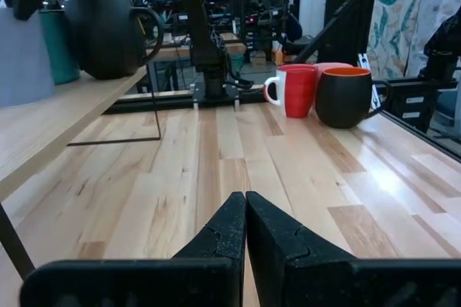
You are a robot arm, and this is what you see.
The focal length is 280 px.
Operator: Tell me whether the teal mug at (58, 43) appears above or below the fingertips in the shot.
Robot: above
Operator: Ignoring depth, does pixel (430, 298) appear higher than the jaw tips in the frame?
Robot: no
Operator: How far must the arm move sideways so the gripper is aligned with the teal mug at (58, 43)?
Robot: left 9.1 inches
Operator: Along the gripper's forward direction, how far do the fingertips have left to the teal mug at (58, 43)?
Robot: 12.2 inches
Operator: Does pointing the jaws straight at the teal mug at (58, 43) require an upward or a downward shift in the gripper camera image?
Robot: up
